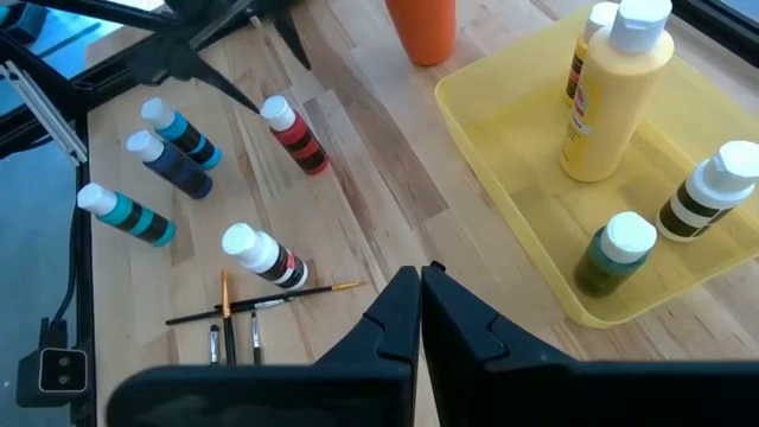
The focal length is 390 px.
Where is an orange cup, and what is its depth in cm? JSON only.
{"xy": [422, 17], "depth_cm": 39.6}
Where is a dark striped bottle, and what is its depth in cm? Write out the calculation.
Pixel: (114, 208)
Edges: (119, 228), (132, 200)
Apparent size = sqrt((132 - 119)^2 + (228 - 200)^2) = 31 px
True size ≈ 3.2 cm
Depth = focal length * true size / apparent size = 390 * 3.2 / 31 = 40.3 cm
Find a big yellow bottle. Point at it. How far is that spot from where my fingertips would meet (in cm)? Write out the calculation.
Where the fingertips would meet: pixel (425, 280), depth ≈ 10.9 cm
Big yellow bottle: pixel (631, 46), depth ≈ 23.3 cm
Ahead = object depth - fingertip depth = 23.3 - 10.9 = 12.4 cm
Right of the fingertips ≈ 13.8 cm
Down from the fingertips ≈ -12.1 cm
Straight-line distance = sqrt(ahead^2 + right^2 + down^2) = sqrt(12.4^2 + 13.8^2 + (-12.1)^2) = 22.1 cm
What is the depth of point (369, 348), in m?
0.061
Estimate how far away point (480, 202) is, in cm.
37.5
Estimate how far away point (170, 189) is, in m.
0.489
